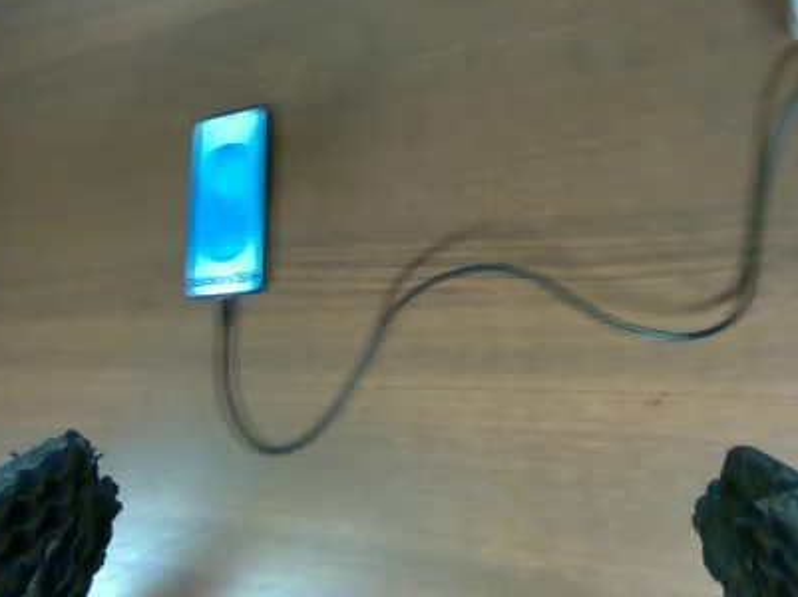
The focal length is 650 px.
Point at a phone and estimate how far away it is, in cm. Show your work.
Pixel: (225, 269)
Endpoints: (225, 295), (232, 112)
Apparent size = sqrt((232 - 225)**2 + (295 - 112)**2) = 183 px
Physical size ~ 15.8 cm
Depth = focal length * physical size / apparent size = 650 * 15.8 / 183 = 56.1 cm
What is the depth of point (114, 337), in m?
0.585
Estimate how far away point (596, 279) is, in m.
0.422
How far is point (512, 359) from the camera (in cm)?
43.5
